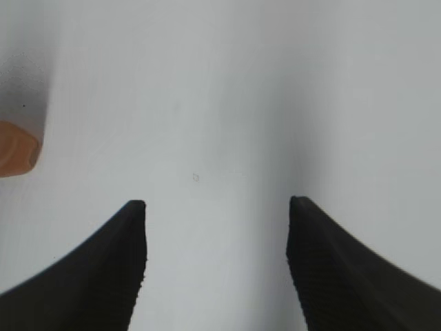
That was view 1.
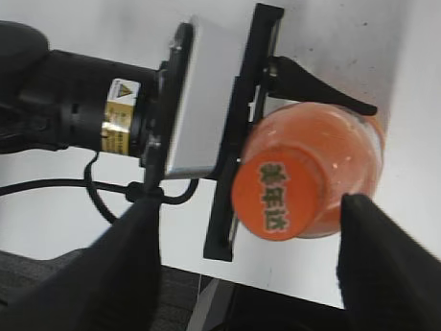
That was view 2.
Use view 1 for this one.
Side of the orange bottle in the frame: left.
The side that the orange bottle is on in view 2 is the right.
